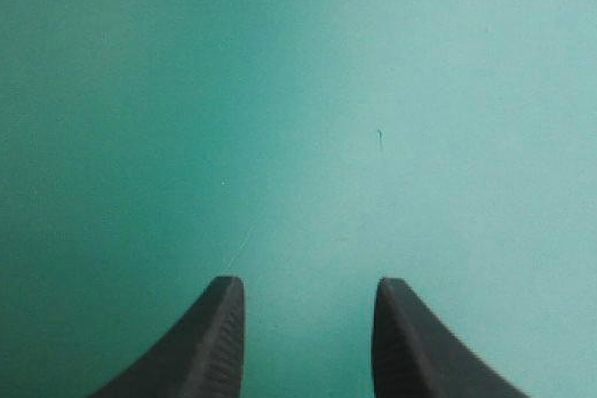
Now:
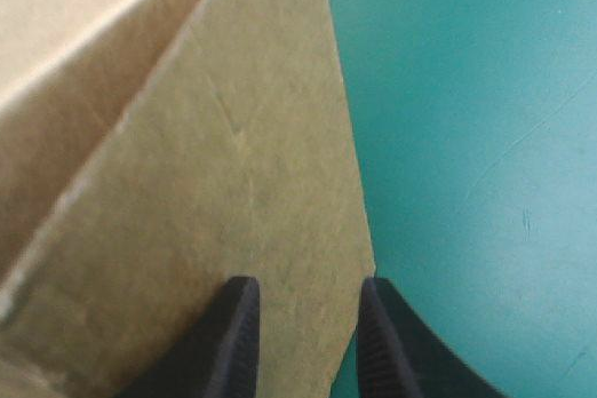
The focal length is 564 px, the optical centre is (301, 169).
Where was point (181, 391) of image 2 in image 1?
on the gripper
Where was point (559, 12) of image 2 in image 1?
[221, 184]
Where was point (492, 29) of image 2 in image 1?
[175, 202]
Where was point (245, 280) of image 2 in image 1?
on the gripper
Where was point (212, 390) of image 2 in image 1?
on the gripper
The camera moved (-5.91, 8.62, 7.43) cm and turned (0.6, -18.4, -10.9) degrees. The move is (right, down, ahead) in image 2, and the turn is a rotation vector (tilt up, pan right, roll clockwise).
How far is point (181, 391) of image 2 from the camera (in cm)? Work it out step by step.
Match in image 1: it moves with the camera, so can't triangulate
Estimated depth ~ 7.6 cm
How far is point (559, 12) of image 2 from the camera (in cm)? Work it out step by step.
Match in image 1: (221, 184)
Lens distortion: small
With the camera's turn undone = (221, 184) rotated by (-0.6, 18.4, 10.9) degrees = (401, 192)
Parallax in y = 192 - 12 = 180 px
Pixels from centre = 192 - 169 = 23 px
Depth = (focal length * move down - pixels from centre * move ahead) / parallax = (564 * 8.62 - 23 * 7.43) / 180 = (4861.68 - 170.89) / 180 = 4690.79 / 180 = 26.1 cm
